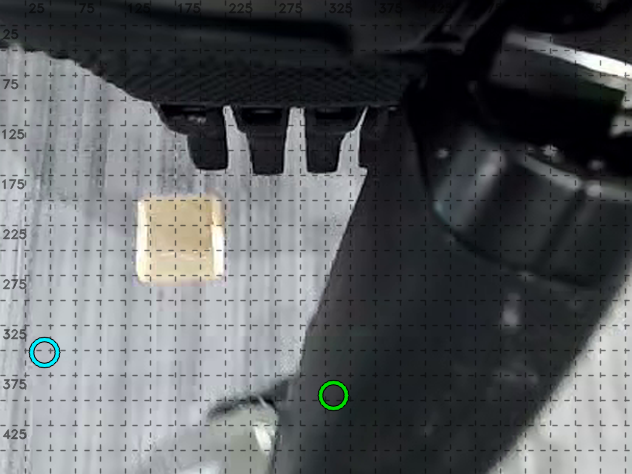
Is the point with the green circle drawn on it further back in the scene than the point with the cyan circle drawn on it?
No.
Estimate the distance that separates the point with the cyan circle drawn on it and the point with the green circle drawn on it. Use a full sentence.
The distance from the point with the cyan circle drawn on it to the point with the green circle drawn on it is 677 mm.
